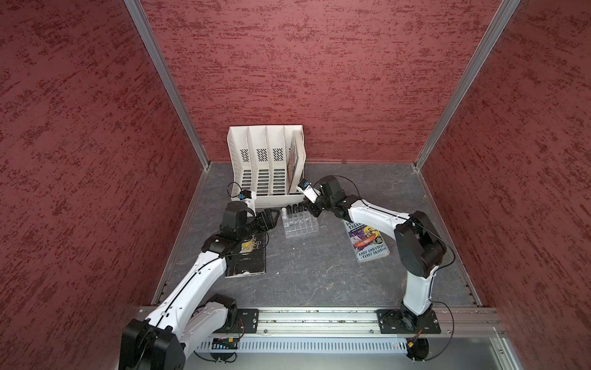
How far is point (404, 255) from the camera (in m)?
0.526
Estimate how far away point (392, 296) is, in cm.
81.2
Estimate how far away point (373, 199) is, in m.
1.081
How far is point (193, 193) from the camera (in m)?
1.156
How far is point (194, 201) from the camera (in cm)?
113.1
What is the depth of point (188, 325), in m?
0.524
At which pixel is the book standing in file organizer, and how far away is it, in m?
(296, 150), 0.938 m
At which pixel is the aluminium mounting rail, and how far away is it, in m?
(282, 323), 0.762 m
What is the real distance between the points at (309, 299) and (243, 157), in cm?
72.5
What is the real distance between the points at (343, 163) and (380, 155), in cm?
20.4
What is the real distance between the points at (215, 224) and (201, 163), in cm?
41.3
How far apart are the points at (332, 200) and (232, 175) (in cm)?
53.4
